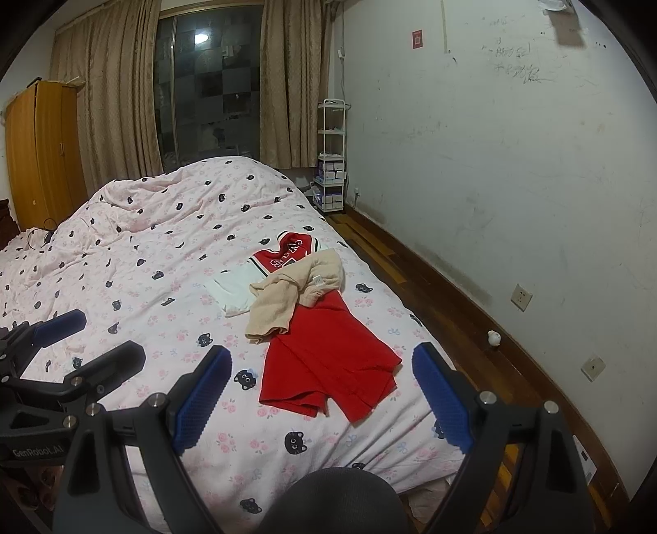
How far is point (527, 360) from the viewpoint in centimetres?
75.7

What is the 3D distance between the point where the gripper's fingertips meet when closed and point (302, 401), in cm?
20.6

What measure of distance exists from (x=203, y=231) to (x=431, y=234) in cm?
112.9

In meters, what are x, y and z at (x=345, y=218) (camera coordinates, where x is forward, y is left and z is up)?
(2.174, -0.204, 0.506)

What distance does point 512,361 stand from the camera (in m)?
0.837

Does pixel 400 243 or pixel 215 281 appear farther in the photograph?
pixel 400 243

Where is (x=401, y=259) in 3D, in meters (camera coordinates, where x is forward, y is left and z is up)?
(1.602, -0.525, 0.112)

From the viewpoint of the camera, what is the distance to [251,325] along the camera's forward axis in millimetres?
389

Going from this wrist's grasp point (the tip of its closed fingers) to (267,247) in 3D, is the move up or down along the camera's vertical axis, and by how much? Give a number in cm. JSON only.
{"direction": "up", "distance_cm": 10.8}

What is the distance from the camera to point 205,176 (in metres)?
0.885

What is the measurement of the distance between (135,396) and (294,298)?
322 mm

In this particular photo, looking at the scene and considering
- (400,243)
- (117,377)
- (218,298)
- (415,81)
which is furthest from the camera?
(400,243)

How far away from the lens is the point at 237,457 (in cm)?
24.6

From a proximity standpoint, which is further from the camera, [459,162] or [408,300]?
[408,300]

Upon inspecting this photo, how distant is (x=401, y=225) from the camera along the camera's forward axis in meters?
1.536

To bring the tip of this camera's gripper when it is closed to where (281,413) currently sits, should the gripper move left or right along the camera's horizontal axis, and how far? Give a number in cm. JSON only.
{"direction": "left", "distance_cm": 5.3}

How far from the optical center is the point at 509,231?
80.8 cm

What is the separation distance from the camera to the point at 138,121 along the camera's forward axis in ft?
4.466

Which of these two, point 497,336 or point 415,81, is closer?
point 497,336

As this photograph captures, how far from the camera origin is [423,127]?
109.8 centimetres

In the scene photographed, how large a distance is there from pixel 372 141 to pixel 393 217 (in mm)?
576

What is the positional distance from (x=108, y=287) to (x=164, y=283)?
198 millimetres

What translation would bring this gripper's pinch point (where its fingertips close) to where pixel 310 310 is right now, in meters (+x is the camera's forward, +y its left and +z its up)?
(0.297, 0.021, -0.021)

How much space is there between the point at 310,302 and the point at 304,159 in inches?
76.81

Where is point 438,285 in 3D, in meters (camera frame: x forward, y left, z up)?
(1.301, -0.648, -0.049)

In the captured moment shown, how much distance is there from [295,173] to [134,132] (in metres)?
1.552

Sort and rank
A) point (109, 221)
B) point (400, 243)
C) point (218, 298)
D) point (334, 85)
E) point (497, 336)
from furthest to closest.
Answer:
point (334, 85), point (400, 243), point (497, 336), point (109, 221), point (218, 298)
